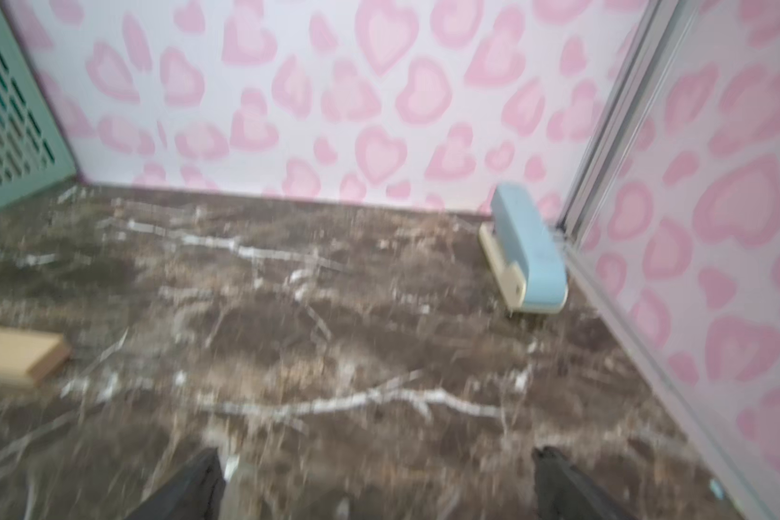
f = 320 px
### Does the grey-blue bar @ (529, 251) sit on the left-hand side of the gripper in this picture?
No

